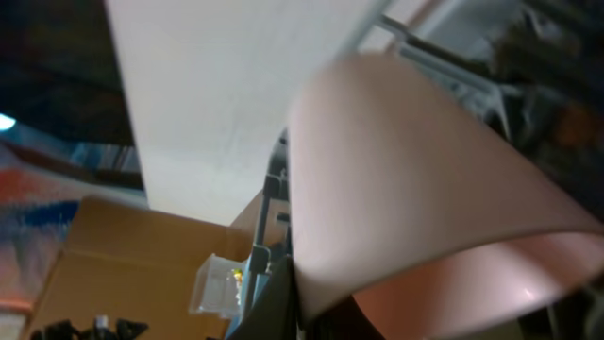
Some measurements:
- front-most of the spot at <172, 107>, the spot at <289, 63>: the spot at <289, 63>
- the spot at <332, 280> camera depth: 7cm
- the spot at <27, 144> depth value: 123cm
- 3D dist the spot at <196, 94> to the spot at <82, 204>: 103cm
